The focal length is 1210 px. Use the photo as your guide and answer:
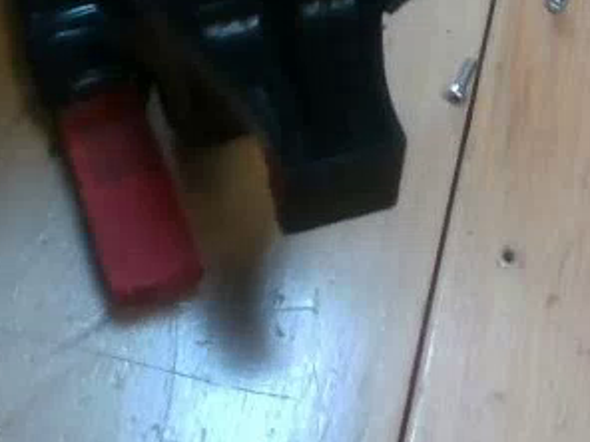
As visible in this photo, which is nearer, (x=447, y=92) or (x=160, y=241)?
(x=160, y=241)

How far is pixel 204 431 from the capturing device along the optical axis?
28.3 cm

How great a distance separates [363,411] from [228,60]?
0.120 metres

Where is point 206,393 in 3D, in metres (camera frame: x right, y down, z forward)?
(-0.021, 0.040, 0.285)

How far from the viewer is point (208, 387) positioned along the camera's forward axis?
0.286 meters

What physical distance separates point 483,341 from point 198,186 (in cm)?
7.9

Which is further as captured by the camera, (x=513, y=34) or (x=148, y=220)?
(x=513, y=34)

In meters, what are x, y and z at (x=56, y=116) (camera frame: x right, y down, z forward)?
(-0.054, -0.024, 0.274)

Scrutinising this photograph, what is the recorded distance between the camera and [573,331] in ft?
0.979

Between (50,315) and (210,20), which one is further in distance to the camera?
(50,315)

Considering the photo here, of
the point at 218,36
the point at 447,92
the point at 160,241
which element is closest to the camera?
the point at 218,36

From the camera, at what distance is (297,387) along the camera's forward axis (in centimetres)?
28.8

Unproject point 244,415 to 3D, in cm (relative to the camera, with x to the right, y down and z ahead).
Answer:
(-1.2, 4.5, 28.5)

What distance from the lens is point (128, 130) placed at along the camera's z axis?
27.3 centimetres

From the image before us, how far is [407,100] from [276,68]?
4.66 inches

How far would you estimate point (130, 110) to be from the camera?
27.4 centimetres

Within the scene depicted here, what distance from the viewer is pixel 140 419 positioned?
0.926ft

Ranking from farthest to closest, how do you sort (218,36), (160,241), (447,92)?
1. (447,92)
2. (160,241)
3. (218,36)

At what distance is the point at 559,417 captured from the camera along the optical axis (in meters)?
0.293

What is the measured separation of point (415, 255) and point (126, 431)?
0.266ft

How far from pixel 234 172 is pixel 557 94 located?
0.087 metres

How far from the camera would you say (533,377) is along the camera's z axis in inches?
11.60

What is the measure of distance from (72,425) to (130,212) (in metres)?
0.052
